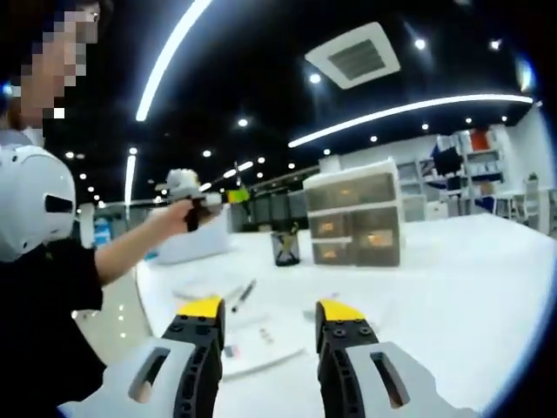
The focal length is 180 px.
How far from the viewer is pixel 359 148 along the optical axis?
4958 millimetres

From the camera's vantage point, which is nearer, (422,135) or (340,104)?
(340,104)

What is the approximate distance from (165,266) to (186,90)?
2.551 metres

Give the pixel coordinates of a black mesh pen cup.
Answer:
(285, 247)

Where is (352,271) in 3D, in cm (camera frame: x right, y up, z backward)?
(18.1, -12.8, -38.2)

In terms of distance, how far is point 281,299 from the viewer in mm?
311

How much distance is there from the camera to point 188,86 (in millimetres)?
1944

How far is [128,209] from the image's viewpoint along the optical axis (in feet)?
15.253

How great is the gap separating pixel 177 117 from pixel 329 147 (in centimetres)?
408.5

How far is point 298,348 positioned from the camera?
16.2 cm

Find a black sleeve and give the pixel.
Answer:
(84, 283)

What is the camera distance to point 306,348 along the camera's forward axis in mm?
163

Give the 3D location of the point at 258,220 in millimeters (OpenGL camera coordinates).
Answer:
(-464, -183, -6017)

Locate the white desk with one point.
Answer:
[452, 279]

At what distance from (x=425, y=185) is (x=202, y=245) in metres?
5.109

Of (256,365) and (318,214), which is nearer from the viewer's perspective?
(256,365)

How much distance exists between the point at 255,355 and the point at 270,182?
552.0cm

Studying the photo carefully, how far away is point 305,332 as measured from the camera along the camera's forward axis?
0.195m

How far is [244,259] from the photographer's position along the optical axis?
2.263 feet

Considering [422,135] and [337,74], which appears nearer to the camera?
[337,74]
